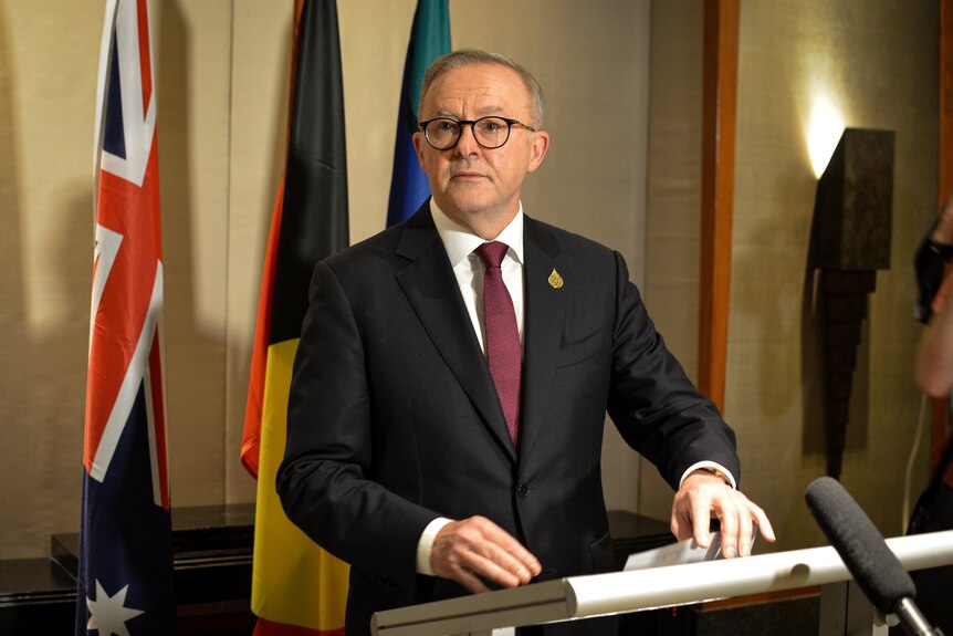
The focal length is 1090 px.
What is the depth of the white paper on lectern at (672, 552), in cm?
138.2
